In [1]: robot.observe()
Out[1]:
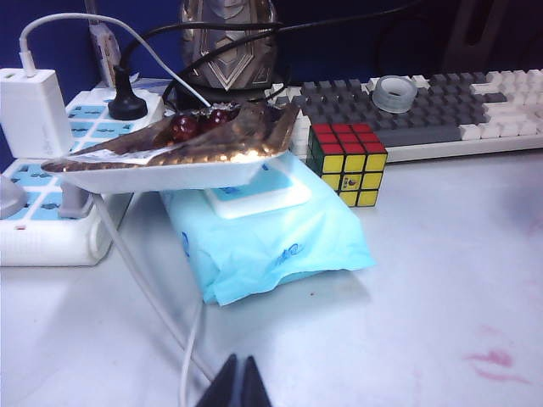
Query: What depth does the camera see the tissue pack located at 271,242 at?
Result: About 24.9 cm.
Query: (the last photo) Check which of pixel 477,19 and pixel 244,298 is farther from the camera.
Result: Pixel 477,19.
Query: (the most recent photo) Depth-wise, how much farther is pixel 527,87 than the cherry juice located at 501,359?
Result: About 22.3 cm.
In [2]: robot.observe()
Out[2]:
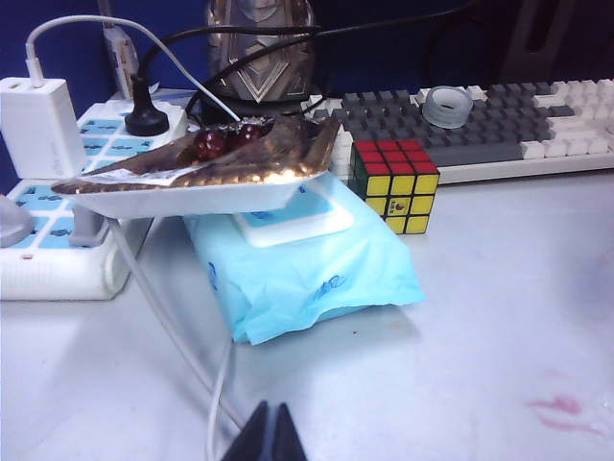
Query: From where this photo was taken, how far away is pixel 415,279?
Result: About 26.5 cm.
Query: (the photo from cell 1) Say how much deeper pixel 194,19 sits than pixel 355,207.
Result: About 8.0 cm.
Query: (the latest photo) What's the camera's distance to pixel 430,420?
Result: About 22.5 cm.
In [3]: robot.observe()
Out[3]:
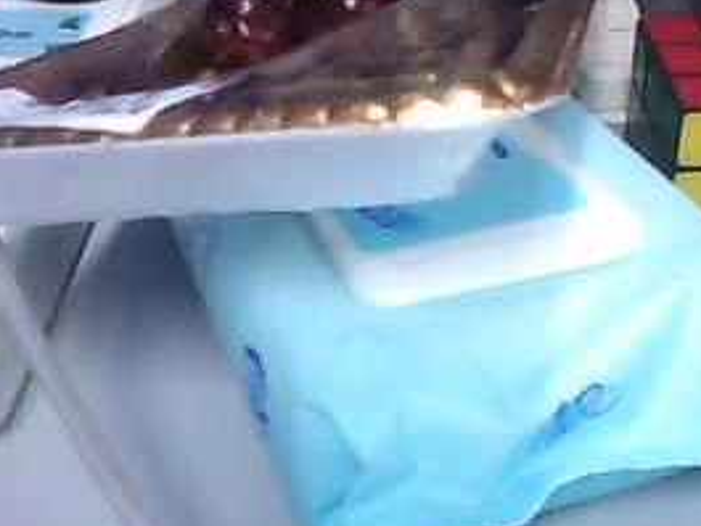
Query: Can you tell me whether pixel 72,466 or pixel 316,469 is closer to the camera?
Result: Pixel 316,469.
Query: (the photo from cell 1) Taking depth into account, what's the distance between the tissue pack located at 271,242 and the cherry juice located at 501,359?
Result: About 15.6 cm.
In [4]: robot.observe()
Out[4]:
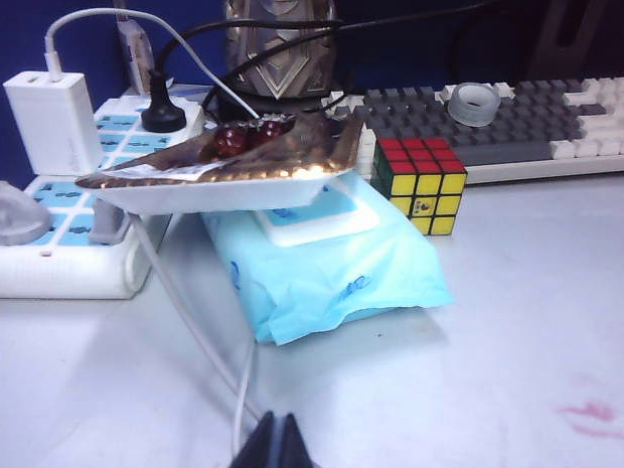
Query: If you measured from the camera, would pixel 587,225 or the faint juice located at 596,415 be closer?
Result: The faint juice located at 596,415.
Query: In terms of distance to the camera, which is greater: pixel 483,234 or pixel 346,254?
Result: Pixel 483,234.
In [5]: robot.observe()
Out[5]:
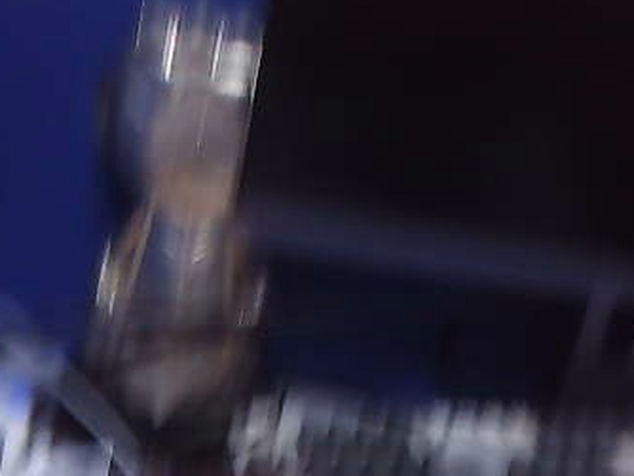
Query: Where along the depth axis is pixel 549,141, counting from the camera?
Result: About 51.8 cm.
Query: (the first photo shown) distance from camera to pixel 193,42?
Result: About 44.6 cm.
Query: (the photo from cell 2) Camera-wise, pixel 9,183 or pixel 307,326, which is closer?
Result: Pixel 307,326.
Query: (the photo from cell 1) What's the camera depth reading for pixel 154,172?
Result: About 20.9 cm.
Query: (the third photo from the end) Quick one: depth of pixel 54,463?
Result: About 29.5 cm.
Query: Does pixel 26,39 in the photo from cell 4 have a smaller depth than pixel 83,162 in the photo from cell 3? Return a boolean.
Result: False
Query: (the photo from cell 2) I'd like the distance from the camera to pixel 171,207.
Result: About 22.3 cm.
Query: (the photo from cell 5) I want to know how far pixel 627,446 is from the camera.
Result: About 57.9 cm.
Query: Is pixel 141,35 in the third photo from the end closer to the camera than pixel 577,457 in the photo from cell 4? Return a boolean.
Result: False
